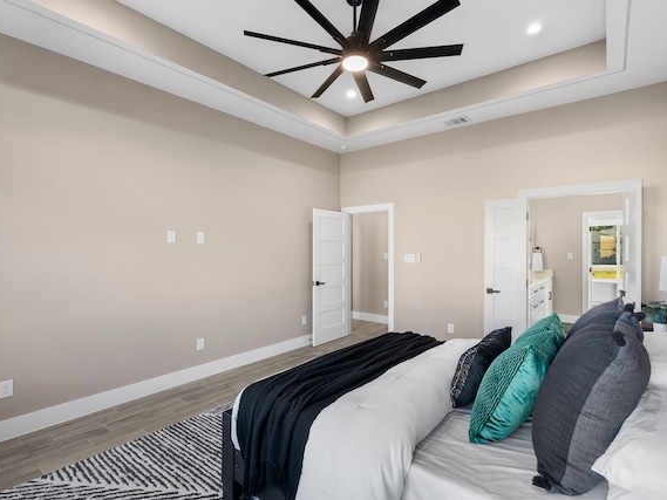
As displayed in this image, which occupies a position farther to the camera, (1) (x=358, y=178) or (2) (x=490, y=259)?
(1) (x=358, y=178)

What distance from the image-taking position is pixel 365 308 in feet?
23.4

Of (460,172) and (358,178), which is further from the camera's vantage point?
(358,178)

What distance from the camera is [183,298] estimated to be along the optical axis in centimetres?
392

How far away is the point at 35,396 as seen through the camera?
2966 millimetres

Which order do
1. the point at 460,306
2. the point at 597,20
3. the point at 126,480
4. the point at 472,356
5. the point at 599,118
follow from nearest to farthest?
the point at 472,356 < the point at 126,480 < the point at 597,20 < the point at 599,118 < the point at 460,306

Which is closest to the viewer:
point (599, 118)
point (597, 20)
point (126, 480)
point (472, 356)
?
point (472, 356)

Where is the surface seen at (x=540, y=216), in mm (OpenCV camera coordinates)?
(4151, -679, 6827)

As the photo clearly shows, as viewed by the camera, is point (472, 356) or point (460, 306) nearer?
point (472, 356)

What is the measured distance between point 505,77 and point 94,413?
5170mm

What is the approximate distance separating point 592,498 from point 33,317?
147 inches

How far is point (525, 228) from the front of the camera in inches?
161

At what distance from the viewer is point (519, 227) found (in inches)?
162

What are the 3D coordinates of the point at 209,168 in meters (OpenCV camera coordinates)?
(-1.43, -0.95, 4.16)

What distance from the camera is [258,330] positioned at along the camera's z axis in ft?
15.3

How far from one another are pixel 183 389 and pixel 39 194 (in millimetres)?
2208

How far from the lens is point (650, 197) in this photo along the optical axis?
3.36 m

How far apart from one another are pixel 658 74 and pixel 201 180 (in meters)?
4.71

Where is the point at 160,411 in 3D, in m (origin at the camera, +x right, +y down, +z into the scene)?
(-1.55, 1.45, 3.24)

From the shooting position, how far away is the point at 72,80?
3148 millimetres

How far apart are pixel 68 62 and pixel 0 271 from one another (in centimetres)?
182

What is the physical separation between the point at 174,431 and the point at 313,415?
186 centimetres

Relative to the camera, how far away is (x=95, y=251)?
3.28 metres
